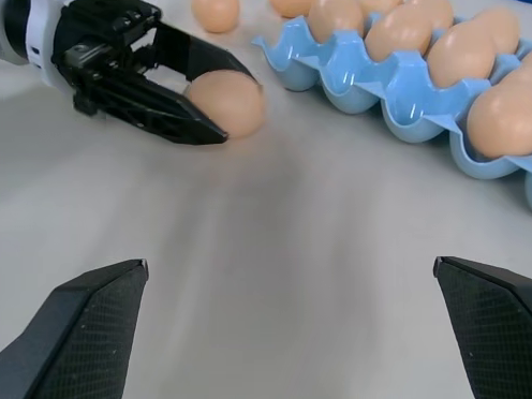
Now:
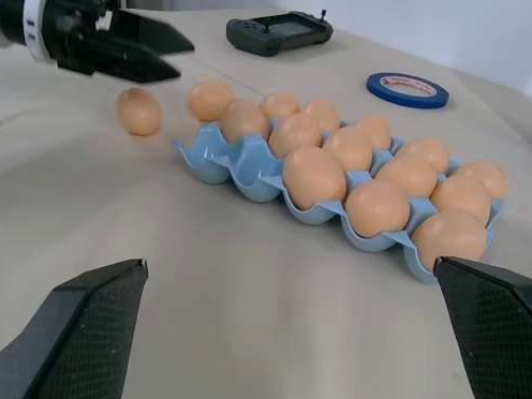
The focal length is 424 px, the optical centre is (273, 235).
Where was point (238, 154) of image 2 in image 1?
[329, 55]
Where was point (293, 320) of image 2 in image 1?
[387, 253]
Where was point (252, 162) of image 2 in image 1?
[345, 64]
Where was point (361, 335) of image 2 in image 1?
hidden
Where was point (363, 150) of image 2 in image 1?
[483, 53]
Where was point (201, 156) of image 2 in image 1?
[285, 56]
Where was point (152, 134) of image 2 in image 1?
[229, 31]
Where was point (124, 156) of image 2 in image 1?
hidden
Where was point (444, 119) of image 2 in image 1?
out of view
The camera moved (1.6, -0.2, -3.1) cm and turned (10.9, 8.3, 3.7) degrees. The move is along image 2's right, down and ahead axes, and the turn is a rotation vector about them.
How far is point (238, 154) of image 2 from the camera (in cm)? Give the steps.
Same point in image 1: (329, 55)
Lens distortion: small
Without the rotation = (329, 55) rotated by (-10.9, -8.3, -3.7) degrees = (257, 144)
Shift in x = 257 − 238 = 19 px
Pixels from centre = 257 − 273 = -16 px
Depth = (focal length × move right − pixels from centre × move ahead) ÷ shift = (424 × 1.6 − (-16) × (-3.1)) ÷ 19 = (678.4 − 49.6) ÷ 19 = 628.8 ÷ 19 = 33.1 cm
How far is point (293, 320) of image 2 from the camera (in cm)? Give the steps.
Same point in image 1: (387, 253)
Lens distortion: small
Without the rotation = (387, 253) rotated by (-10.9, -8.3, -3.7) degrees = (329, 328)
Shift in x = 329 − 293 = 36 px
Pixels from centre = 329 − 273 = 56 px
Depth = (focal length × move right − pixels from centre × move ahead) ÷ shift = (424 × 1.6 − 56 × (-3.1)) ÷ 36 = (678.4 − (-173.6)) ÷ 36 = 852 ÷ 36 = 23.7 cm
